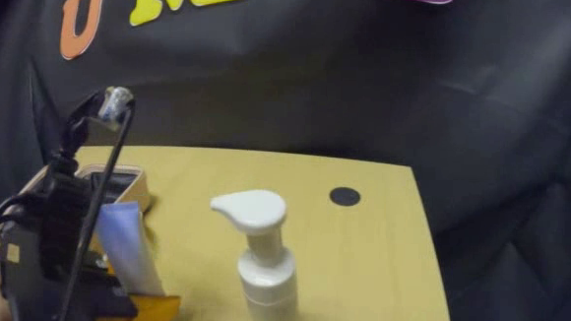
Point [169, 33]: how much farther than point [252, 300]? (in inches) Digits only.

14.5

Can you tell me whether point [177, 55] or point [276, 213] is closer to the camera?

point [276, 213]

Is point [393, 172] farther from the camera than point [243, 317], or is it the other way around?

point [393, 172]

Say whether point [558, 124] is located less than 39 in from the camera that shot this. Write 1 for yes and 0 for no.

1

